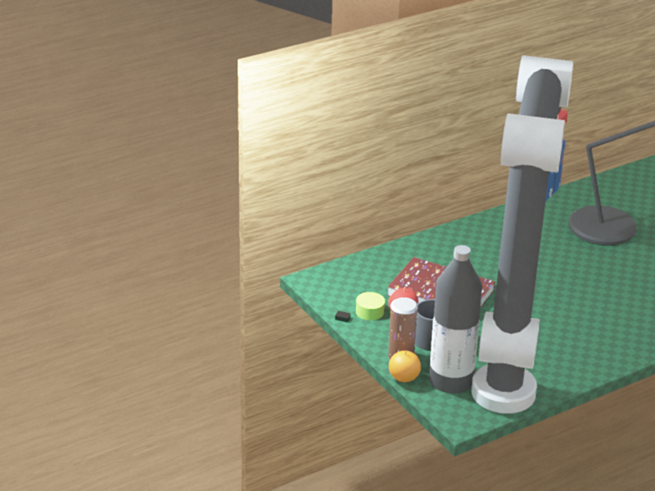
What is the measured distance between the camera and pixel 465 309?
3007 millimetres

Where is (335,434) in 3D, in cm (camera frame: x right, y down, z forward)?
(2.0, 48.1, 401.5)

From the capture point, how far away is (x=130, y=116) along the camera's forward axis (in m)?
5.596

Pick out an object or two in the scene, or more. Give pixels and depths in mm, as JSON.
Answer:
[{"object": "bottle", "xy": [455, 325], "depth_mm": 3026}]

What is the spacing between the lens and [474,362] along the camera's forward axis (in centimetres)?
310.9

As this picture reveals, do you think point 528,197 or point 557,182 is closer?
point 528,197

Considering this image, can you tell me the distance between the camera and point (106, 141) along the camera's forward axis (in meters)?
5.441

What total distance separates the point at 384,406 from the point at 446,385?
97.1 centimetres

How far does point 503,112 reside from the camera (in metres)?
3.777

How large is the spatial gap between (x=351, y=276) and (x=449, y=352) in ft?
1.483

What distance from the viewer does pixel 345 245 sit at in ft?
12.161

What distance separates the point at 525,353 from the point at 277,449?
3.597 feet

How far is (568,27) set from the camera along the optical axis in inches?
147.85

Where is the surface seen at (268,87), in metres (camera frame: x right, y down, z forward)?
(-0.126, -0.334, 3.354)

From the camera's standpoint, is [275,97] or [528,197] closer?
[528,197]

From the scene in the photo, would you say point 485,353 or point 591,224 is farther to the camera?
point 591,224

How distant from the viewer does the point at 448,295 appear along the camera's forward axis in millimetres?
2995

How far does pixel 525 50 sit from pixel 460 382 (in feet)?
3.184
